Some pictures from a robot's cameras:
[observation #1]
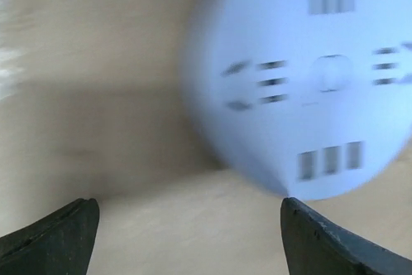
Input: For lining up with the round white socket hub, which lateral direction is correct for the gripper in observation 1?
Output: right
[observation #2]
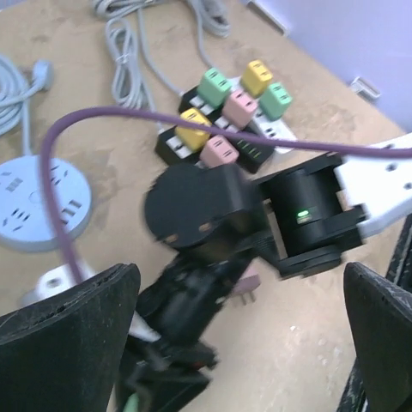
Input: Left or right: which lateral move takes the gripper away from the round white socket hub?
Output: right
